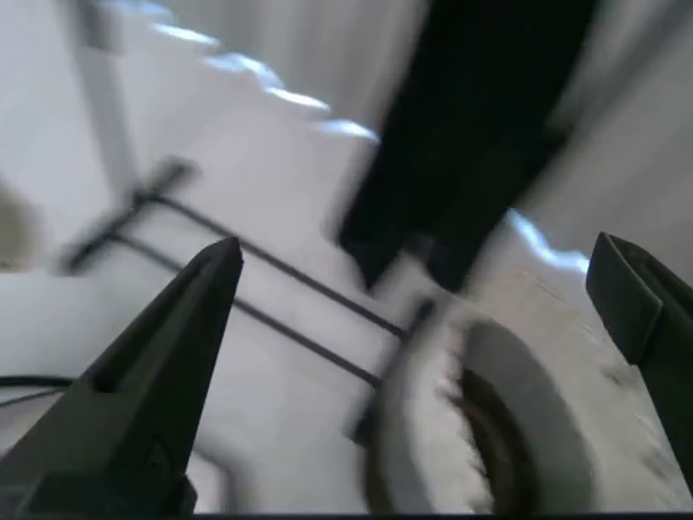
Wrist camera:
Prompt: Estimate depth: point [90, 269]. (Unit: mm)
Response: 1055 mm

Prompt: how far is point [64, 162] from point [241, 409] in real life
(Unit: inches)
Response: 29.5 in

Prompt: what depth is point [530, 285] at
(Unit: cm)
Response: 77.4 cm

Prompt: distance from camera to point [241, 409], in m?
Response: 0.975 m

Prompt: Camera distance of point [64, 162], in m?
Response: 1.180 m

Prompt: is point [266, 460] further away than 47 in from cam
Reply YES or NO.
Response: NO

